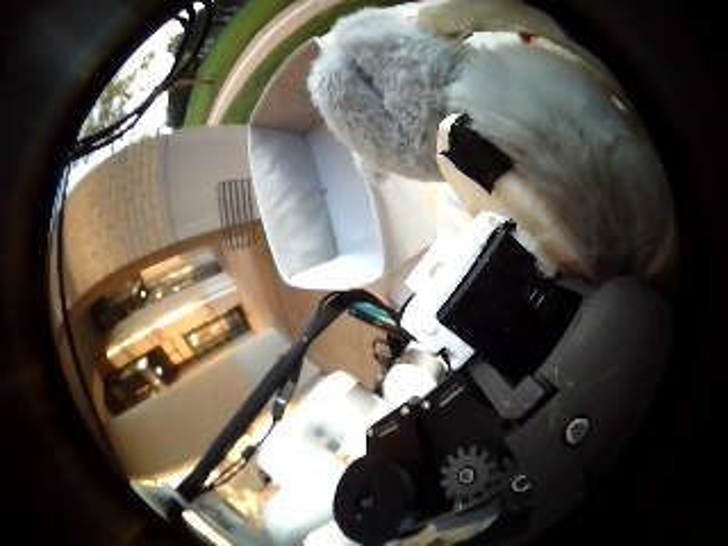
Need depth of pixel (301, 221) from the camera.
about 339mm

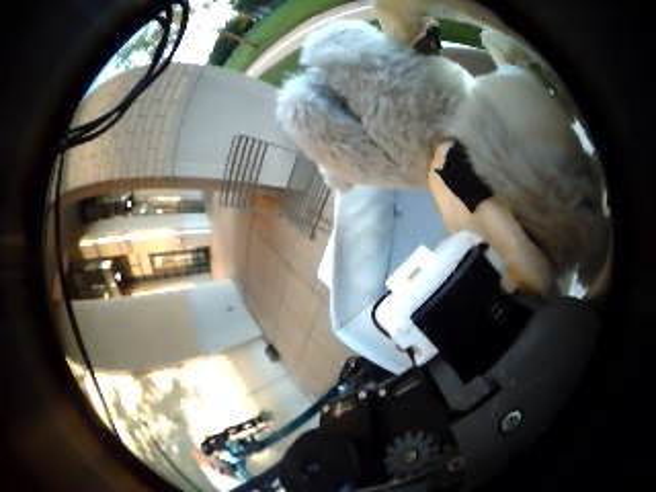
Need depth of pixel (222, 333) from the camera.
about 2576mm

